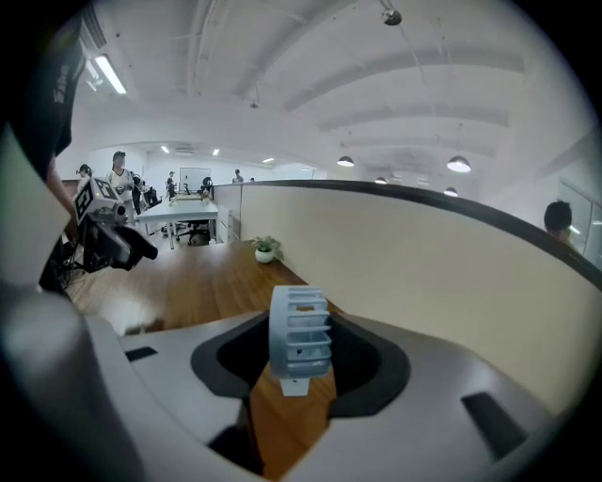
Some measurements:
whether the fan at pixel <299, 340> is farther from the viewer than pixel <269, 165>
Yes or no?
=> No.
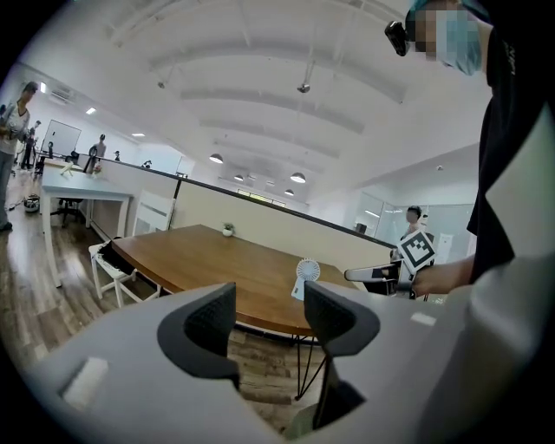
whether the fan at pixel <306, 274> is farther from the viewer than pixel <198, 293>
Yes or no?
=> Yes.
